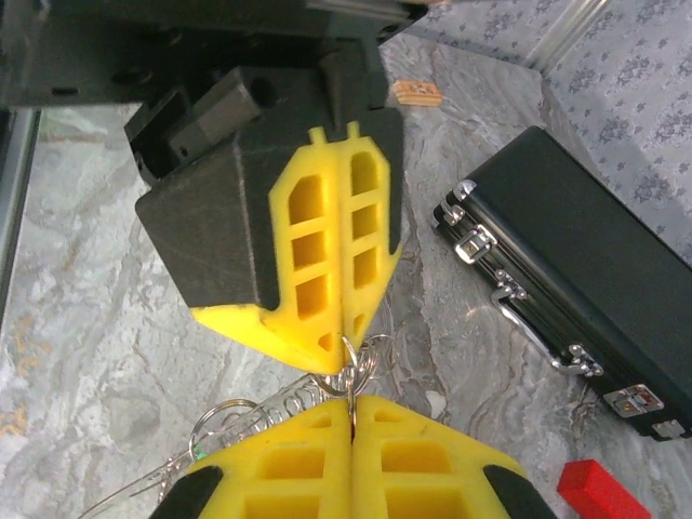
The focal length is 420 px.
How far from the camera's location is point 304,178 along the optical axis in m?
0.09

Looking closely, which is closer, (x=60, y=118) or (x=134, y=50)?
(x=134, y=50)

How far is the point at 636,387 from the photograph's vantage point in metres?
0.36

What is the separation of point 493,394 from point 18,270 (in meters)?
0.37

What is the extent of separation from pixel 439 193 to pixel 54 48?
436 mm

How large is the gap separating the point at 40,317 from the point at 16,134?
15.4 centimetres

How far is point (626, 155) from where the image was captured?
637 mm

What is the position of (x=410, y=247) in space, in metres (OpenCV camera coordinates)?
(0.061, -0.013, 0.413)

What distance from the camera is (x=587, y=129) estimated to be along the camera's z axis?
0.70 metres

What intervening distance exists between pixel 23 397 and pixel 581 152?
736 mm

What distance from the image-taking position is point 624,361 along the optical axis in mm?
359

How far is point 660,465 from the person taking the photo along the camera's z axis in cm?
39.4

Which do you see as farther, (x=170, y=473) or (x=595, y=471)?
(x=595, y=471)

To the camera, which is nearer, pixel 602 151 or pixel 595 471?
pixel 595 471

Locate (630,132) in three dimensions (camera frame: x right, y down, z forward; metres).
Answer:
(0.430, -0.193, 0.634)

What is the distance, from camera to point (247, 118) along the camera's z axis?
0.08 m

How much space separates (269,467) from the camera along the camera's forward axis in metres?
0.07
